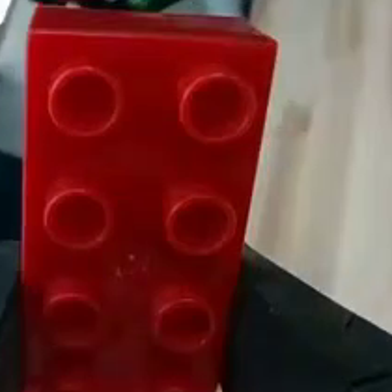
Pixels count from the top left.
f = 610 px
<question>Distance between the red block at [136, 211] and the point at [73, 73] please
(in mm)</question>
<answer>21</answer>
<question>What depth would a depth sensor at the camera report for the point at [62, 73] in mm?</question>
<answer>73</answer>
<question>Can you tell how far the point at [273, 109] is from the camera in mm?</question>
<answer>565</answer>
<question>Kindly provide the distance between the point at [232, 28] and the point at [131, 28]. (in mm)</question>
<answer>14</answer>
